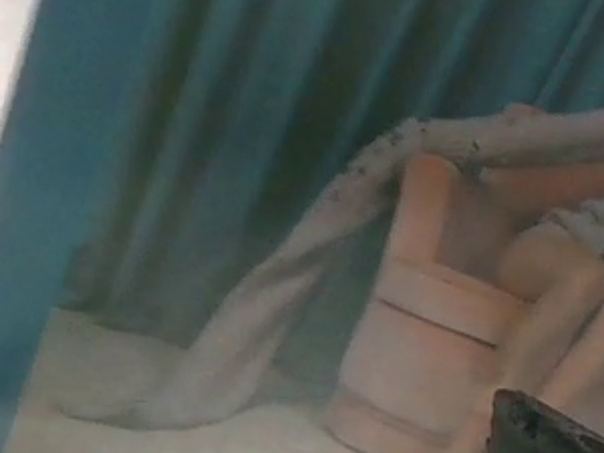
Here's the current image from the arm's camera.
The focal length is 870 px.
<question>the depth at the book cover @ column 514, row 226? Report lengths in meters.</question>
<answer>0.149 m</answer>
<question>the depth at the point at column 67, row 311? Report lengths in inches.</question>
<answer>5.7 in</answer>
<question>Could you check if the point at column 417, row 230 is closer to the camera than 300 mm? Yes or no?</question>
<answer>yes</answer>
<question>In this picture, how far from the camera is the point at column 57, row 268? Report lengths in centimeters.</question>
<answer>14.1 cm</answer>
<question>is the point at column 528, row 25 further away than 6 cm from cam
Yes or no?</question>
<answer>yes</answer>
